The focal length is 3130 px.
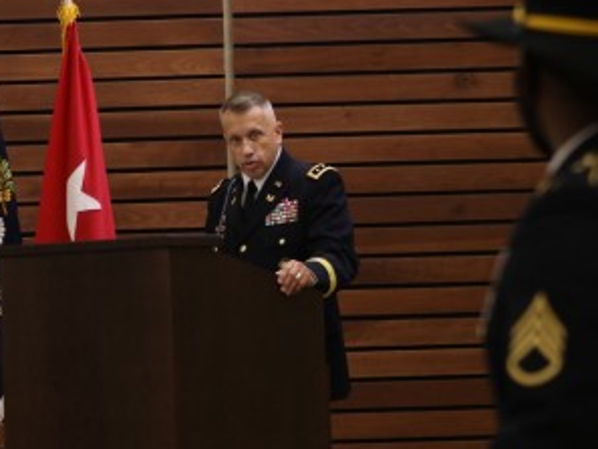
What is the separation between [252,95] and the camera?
9434mm

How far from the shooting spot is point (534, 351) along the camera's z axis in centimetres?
300

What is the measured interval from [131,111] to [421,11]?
1.15 meters

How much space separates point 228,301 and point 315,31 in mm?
3743

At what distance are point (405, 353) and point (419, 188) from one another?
24.4 inches

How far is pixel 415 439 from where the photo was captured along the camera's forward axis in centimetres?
1159

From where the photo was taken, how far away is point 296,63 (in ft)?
38.4

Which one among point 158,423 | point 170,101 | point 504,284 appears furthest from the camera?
point 170,101

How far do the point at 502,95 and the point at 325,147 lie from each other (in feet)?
2.27

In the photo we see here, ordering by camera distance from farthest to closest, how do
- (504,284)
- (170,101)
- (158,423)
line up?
(170,101) > (158,423) > (504,284)

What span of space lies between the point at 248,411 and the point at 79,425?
44 centimetres

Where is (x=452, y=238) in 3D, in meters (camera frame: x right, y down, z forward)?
(0.57, 0.05, 11.67)

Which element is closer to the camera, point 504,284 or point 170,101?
point 504,284

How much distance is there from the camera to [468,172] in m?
11.7

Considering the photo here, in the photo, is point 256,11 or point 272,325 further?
point 256,11

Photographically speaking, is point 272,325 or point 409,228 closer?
point 272,325

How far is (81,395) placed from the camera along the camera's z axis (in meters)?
8.11

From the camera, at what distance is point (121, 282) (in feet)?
26.3

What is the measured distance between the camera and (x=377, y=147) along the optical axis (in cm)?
1168

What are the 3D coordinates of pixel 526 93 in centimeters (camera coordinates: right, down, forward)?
(25, -14, 339)

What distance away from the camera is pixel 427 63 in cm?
1171

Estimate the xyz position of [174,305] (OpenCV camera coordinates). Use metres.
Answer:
(-0.32, 0.20, 7.96)

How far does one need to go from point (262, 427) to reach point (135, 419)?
0.35 meters
